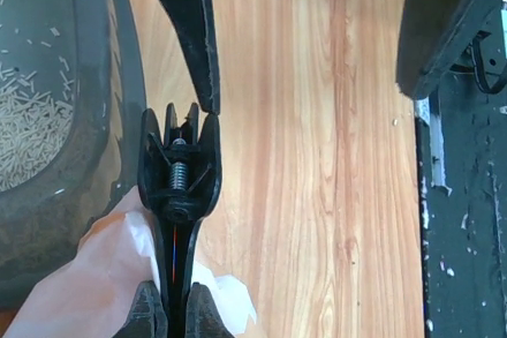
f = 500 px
Measured at the fingertips, my distance to the black clip is 4.3 cm.
